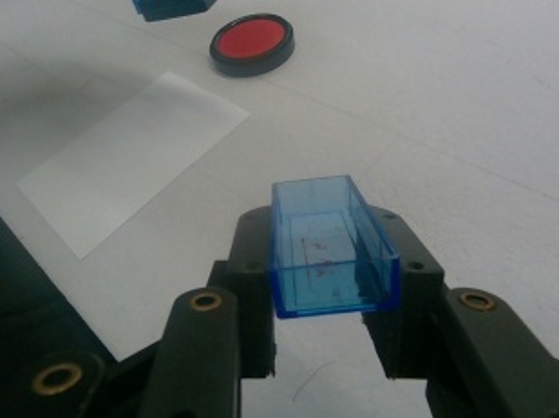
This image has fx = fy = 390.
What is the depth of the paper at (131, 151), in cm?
27.9
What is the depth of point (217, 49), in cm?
31.5
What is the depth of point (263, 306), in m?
0.078
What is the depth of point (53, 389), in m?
0.054
